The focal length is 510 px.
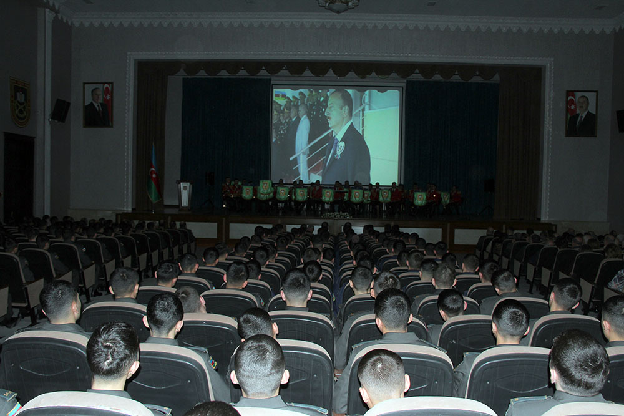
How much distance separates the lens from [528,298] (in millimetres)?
3598

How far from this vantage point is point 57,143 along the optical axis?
1214 centimetres

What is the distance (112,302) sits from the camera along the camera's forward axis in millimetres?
3068

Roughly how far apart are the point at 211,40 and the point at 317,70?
107 inches

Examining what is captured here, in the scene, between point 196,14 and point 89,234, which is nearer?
point 89,234

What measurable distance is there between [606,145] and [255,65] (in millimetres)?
8934

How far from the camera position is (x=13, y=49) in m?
10.3

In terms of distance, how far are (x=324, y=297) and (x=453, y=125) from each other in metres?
14.8

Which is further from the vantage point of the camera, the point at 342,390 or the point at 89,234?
the point at 89,234

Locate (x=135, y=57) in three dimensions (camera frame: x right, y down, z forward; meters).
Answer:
(-4.38, -3.72, 12.68)

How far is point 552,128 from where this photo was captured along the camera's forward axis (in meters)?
12.5

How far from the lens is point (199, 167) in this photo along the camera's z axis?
17656 mm

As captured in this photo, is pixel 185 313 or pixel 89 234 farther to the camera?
pixel 89 234

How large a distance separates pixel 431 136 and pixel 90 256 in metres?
13.3

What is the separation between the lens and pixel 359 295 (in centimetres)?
369

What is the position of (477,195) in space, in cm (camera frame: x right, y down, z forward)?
(564, -43, 1747)

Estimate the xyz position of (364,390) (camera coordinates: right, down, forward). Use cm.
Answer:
(18, 62, 174)

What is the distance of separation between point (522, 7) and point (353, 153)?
6.64 m

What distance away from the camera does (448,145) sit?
1742cm

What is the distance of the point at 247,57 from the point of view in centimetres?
1248

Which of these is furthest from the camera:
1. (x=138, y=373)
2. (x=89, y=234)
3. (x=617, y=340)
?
(x=89, y=234)

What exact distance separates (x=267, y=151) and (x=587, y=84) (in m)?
9.57

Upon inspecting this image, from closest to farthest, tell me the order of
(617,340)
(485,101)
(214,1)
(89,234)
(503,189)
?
(617,340) < (89,234) < (214,1) < (503,189) < (485,101)
